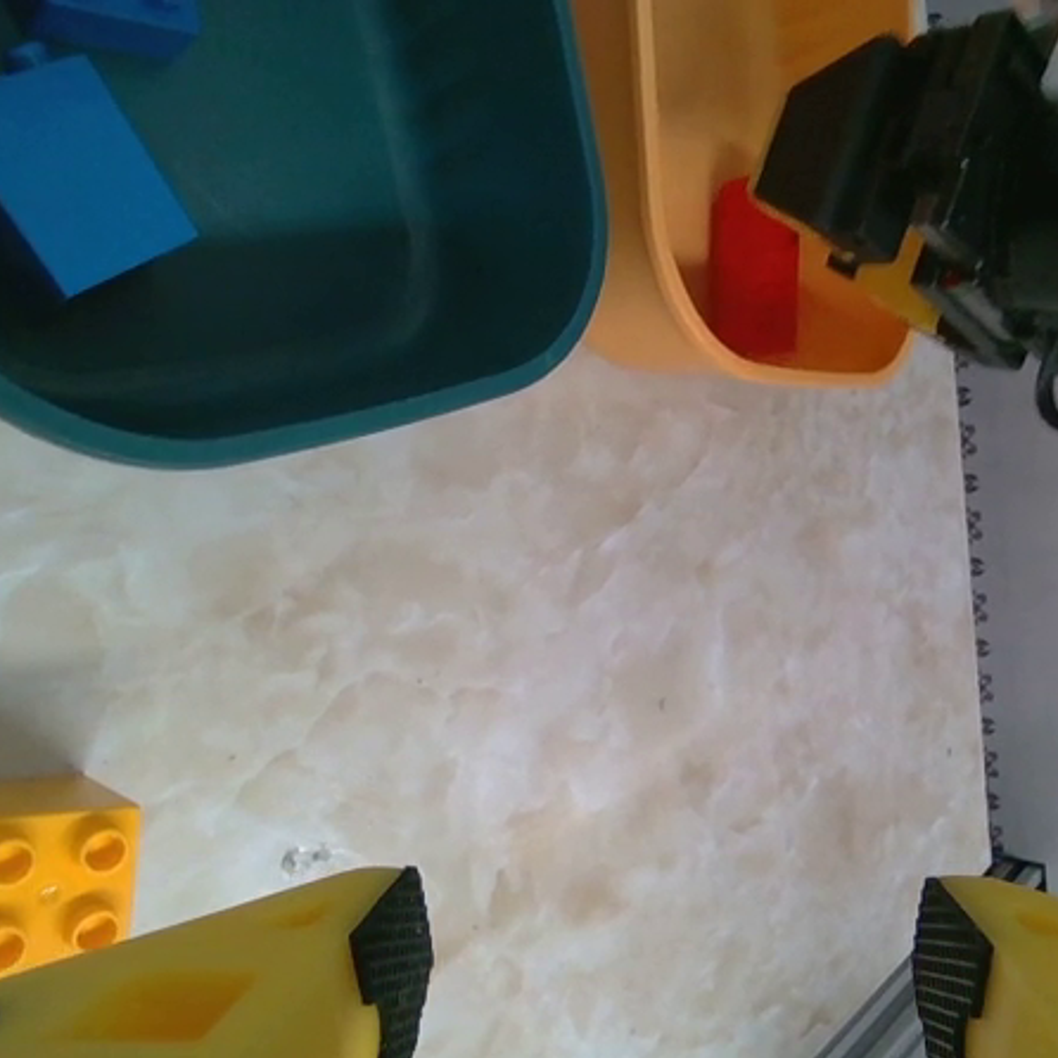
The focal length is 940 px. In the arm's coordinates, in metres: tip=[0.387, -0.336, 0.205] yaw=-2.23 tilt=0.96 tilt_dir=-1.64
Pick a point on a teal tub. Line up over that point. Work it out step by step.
Teal tub: at (349, 259)
Going straight down, the gripper lands at: (55, 729)
Gap right in the image ≈ 0.068 m
Gap up in the image ≈ 0.126 m
Image right, in the arm's axes = (cos(yaw), sin(yaw)) = (cos(-2.23), sin(-2.23)) = (-0.612, -0.790)
Image up, in the arm's axes = (-sin(yaw), cos(yaw)) = (0.790, -0.612)
Move = gap right × image right + gap up × image up = 0.068 × (-0.612, -0.790) + 0.126 × (0.790, -0.612) = (0.058, -0.131) m
Goal = tip + move = (0.387, -0.336) + (0.058, -0.131) = (0.445, -0.467) m
Distance to move = √(0.058² + (-0.131)²) = 0.143 m
Already lined up (within 0.02 m)? 0.143 ≥ 0.02, so no
